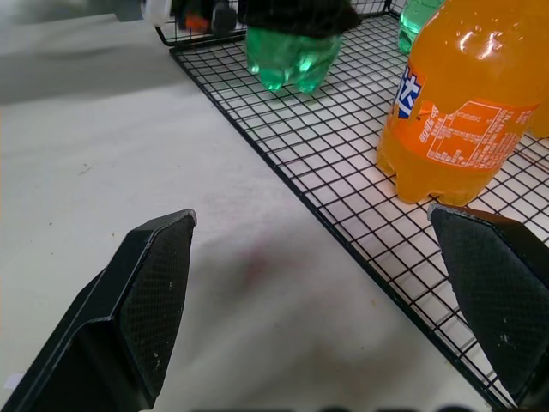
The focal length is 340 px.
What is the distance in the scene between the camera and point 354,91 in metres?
0.270

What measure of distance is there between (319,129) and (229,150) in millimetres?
66

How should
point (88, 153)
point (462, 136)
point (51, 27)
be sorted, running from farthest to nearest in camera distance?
point (51, 27) > point (88, 153) > point (462, 136)

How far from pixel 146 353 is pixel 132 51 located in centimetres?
27.8

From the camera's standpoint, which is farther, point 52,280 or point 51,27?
point 51,27

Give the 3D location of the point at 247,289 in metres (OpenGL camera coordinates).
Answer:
(-0.010, -0.037, -0.147)

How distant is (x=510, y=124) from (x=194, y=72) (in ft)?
0.705

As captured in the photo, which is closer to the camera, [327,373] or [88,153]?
[327,373]

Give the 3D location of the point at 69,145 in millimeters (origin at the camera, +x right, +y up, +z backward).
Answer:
(-117, 35, -195)

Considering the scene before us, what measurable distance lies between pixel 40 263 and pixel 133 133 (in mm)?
96

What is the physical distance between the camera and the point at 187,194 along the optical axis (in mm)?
180

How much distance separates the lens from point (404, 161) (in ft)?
0.589

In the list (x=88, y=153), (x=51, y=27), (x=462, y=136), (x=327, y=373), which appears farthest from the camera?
(x=51, y=27)

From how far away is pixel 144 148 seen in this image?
20.0cm

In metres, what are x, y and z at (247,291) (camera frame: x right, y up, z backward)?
(-0.010, -0.037, -0.146)

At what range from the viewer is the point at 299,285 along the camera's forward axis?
15.1 centimetres

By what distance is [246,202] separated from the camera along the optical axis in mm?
181

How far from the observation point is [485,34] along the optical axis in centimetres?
13.5

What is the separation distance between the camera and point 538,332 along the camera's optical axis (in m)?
0.062

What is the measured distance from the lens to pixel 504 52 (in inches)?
5.22

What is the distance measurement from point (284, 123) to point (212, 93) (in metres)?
0.061

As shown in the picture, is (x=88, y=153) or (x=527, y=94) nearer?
(x=527, y=94)

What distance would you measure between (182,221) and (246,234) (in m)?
0.074
